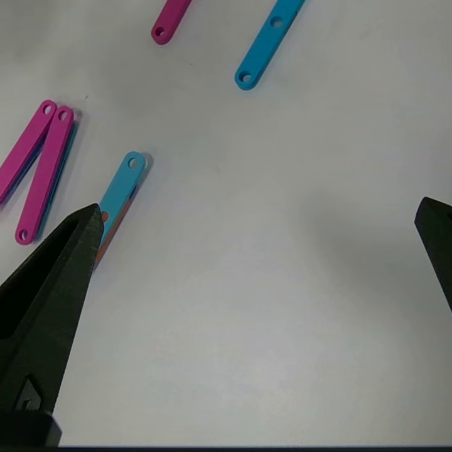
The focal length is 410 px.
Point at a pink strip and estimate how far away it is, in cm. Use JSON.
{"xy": [59, 130], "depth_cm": 36.3}
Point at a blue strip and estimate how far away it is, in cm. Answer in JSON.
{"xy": [268, 49], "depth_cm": 32.0}
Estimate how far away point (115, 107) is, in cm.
36.5
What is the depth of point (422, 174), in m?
0.278
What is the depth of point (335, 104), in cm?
30.5
